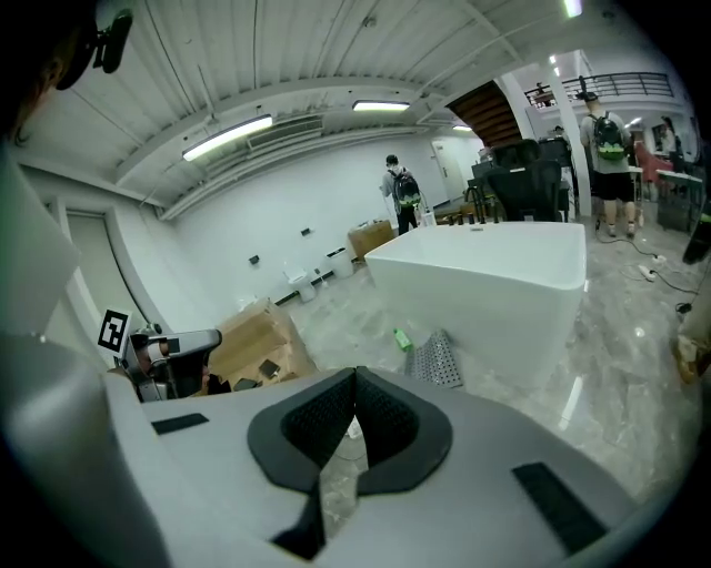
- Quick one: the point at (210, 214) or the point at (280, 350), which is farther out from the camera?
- the point at (210, 214)
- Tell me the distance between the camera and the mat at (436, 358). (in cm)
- 86.5 centimeters
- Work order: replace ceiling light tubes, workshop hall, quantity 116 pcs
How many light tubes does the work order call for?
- The work order calls for 116 pcs.
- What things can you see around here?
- White tub, grey mat, green bottle, cardboard boxes, black chair, backpacks, ceiling lights, people
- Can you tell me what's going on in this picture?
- A wide fisheye view past a gripper's dark jaws shows a bright white room with a large white tub on a shiny floor, cardboard boxes, and people wearing backpacks in the background.
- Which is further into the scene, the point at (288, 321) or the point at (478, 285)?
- the point at (288, 321)
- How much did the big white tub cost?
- The photo can't show that.
